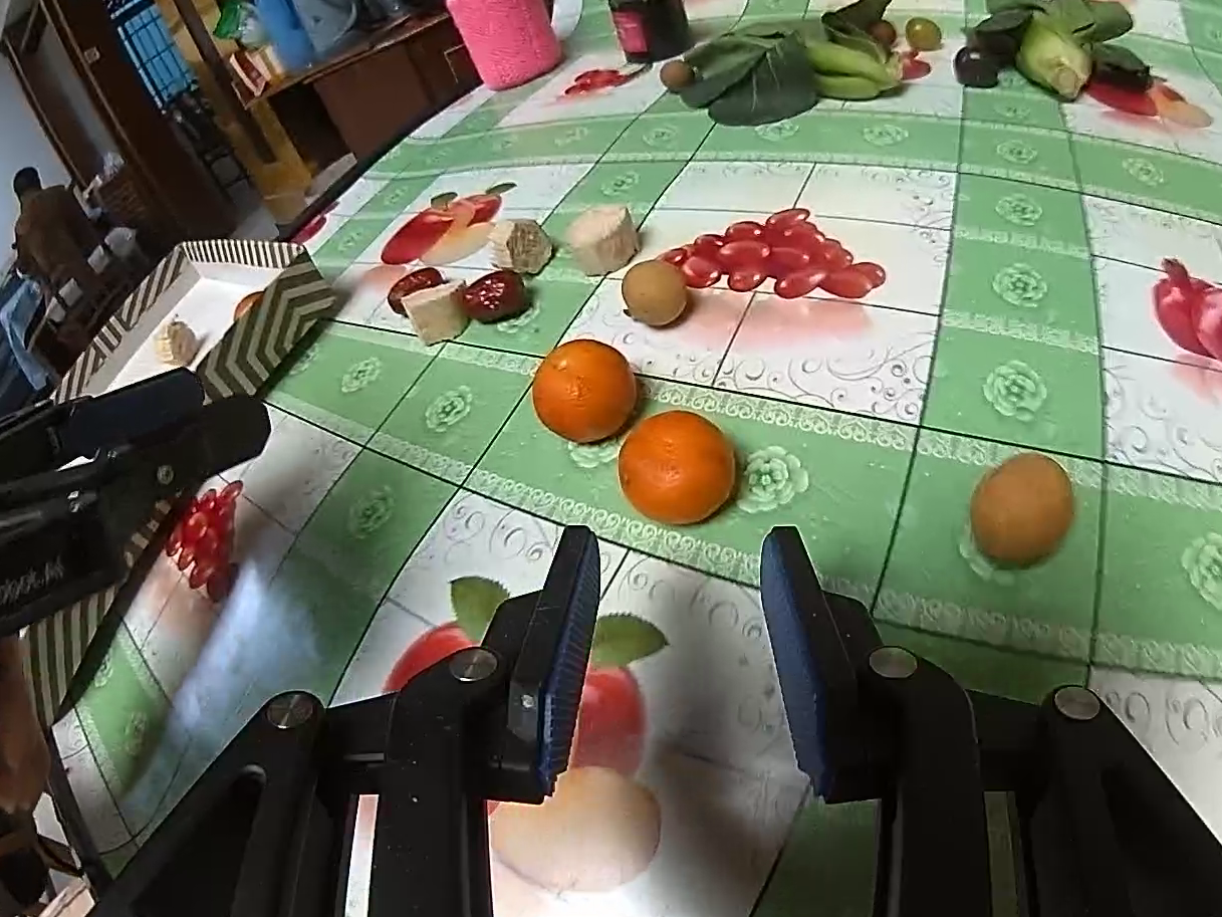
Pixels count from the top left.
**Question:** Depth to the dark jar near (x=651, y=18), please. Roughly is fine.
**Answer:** 409 mm

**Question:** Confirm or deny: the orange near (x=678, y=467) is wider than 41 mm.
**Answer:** No

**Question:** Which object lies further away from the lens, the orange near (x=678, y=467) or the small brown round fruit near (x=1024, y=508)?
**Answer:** The orange

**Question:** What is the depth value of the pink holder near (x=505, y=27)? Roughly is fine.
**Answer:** 447 mm

